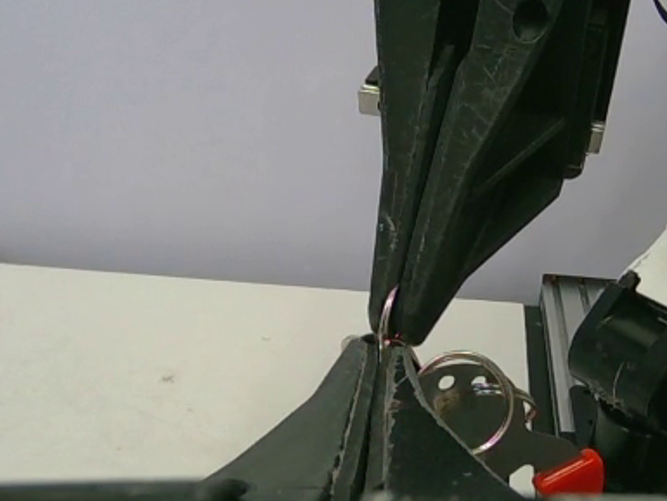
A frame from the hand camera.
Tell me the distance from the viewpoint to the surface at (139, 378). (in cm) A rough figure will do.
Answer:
62 cm
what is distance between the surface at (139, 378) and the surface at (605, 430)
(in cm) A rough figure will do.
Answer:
39 cm
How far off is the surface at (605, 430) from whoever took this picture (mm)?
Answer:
450 mm
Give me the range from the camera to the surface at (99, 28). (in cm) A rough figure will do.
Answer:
74 cm
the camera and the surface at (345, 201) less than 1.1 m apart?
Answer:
yes
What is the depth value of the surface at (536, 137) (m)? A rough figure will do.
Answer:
0.18 m
